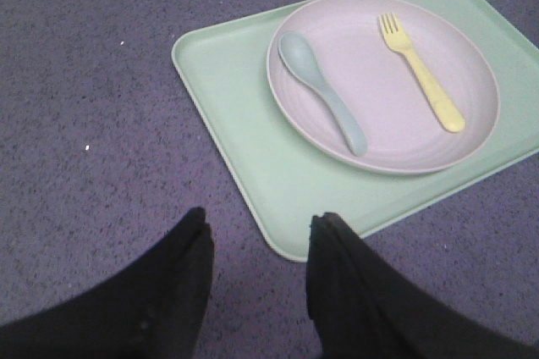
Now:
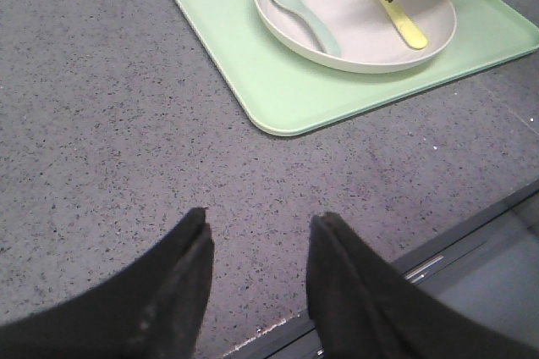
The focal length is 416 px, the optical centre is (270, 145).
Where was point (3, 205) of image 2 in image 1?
out of view
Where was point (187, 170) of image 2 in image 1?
hidden
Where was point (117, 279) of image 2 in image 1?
on the gripper
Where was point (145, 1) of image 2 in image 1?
[145, 71]
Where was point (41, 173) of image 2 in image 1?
hidden
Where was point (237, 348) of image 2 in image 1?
out of view
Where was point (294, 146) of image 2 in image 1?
hidden
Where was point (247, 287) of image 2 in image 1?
out of view
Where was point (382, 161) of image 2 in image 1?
hidden
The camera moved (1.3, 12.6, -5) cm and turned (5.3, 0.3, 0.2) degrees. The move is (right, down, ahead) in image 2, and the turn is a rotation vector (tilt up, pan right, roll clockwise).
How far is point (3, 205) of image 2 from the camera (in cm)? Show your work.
Match in image 1: out of view, so can't triangulate
Estimated depth ≈ 30.1 cm
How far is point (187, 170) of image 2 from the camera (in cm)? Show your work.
Match in image 1: hidden, so can't triangulate
Estimated depth ≈ 33.5 cm
